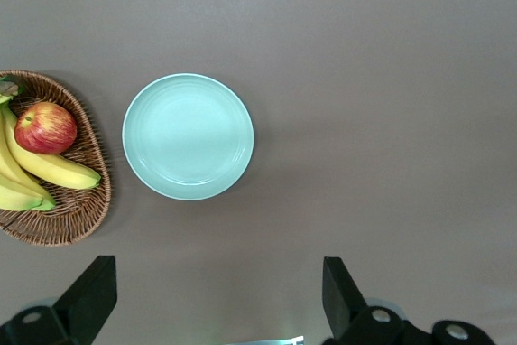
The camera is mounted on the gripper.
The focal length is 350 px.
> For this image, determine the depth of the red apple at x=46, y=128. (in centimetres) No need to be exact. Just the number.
47
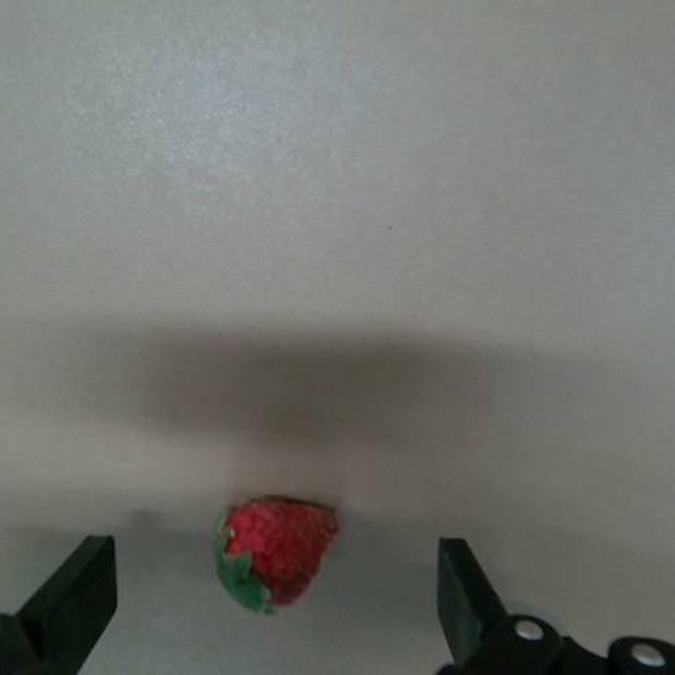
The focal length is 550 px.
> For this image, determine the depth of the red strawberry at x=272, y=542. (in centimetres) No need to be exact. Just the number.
15
